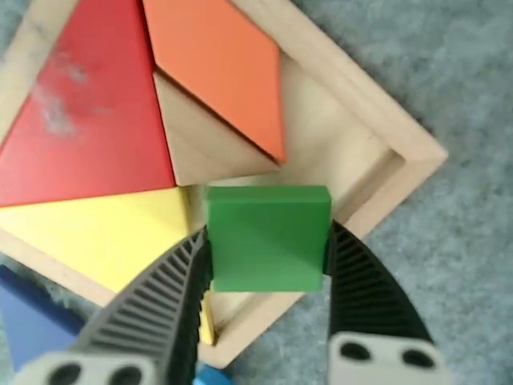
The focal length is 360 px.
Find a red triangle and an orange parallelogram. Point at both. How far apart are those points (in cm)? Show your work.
Red triangle: pixel (89, 111), depth ~ 10.9 cm
Orange parallelogram: pixel (220, 64), depth ~ 10.3 cm
Gap across the image ~ 4.2 cm
Depth gap = 10.9 - 10.3 = 0.6 cm
Distance = sqrt(gap across the image**2 + depth gap**2) = sqrt(4.2**2 + 0.6**2) = 4.2 cm
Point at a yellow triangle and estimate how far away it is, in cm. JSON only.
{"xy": [104, 237], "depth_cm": 12.6}
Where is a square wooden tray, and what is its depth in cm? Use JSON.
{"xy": [377, 121], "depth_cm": 11.5}
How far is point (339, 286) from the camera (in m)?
0.09
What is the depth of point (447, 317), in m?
0.15
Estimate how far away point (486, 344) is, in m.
0.16
